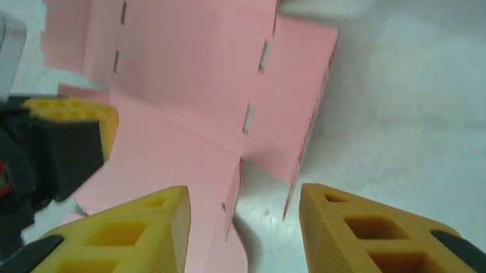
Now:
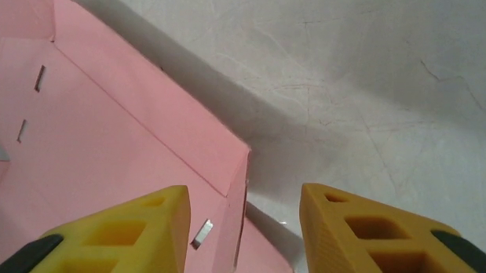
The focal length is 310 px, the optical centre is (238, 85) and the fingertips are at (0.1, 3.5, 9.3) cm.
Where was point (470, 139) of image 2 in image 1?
out of view
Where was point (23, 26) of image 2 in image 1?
out of view
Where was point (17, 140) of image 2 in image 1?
[114, 70]
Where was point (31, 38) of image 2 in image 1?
out of view
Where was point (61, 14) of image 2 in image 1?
out of view
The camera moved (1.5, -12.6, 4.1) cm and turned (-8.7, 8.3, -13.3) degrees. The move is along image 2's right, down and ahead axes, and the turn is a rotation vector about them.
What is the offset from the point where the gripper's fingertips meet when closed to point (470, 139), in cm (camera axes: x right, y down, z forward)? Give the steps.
Same point in image 1: out of view, so can't triangulate
Depth: about 11.2 cm
Right of the camera = (x - centre x) * depth / focal length = (470 - 238) * 11.2 / 310 = 8.4 cm
Down from the camera = (y - centre y) * depth / focal length = (139 - 85) * 11.2 / 310 = 2.0 cm
Offset = (right, down, depth) - fingertips = (8.4, 2.0, 11.2) - (0.1, 3.5, 9.3) = (8.3, -1.5, 1.9) cm
Between the fingers? no
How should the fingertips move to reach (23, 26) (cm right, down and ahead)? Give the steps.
Same point in image 1: out of view, so can't triangulate
Depth: about 18.4 cm
Right of the camera: about -12.9 cm
Down from the camera: about -3.6 cm
Offset = (right, down, depth) - fingertips = (-12.9, -3.6, 18.4) - (0.1, 3.5, 9.3) = (-13.0, -7.1, 9.1) cm
Between the fingers? no
